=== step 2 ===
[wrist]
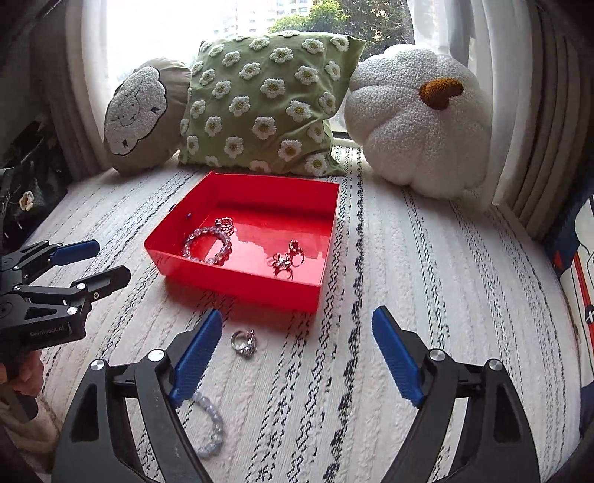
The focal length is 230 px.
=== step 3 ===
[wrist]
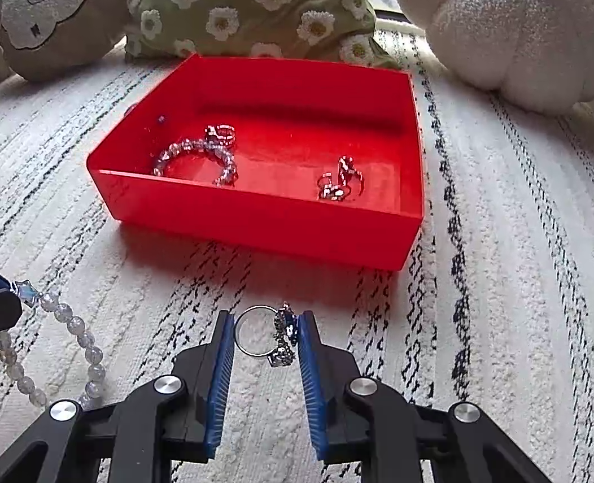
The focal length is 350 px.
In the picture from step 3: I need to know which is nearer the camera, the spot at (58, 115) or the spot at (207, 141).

the spot at (207, 141)

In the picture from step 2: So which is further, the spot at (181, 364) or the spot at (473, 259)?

the spot at (473, 259)

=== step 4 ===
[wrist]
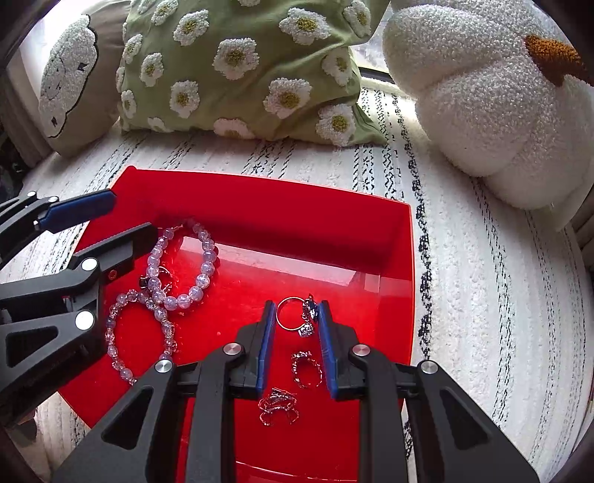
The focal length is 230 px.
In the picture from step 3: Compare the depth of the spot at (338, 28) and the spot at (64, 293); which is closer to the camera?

the spot at (64, 293)

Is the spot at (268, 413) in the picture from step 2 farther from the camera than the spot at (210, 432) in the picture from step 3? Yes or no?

yes

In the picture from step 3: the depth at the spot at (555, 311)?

185 millimeters

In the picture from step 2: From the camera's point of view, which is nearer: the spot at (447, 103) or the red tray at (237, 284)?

the red tray at (237, 284)

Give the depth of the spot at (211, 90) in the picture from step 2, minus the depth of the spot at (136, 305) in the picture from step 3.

203 millimeters

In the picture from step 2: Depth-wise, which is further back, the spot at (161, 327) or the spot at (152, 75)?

the spot at (152, 75)

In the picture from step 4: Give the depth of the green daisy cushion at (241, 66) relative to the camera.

159 millimeters

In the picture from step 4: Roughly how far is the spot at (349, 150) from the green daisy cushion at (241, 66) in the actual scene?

141 millimeters

